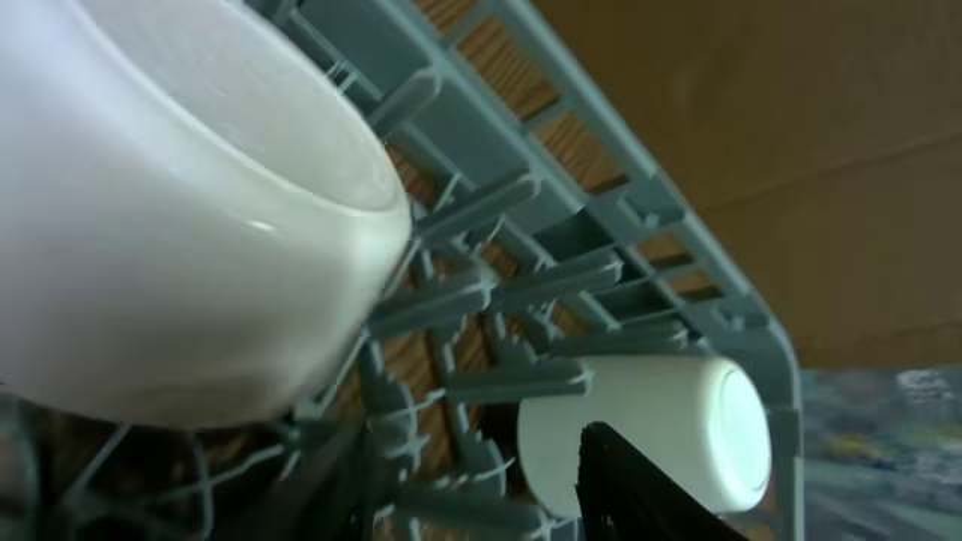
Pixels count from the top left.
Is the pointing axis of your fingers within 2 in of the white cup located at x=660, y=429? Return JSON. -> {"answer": false}
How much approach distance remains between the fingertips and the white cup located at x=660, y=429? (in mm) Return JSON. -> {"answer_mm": 75}
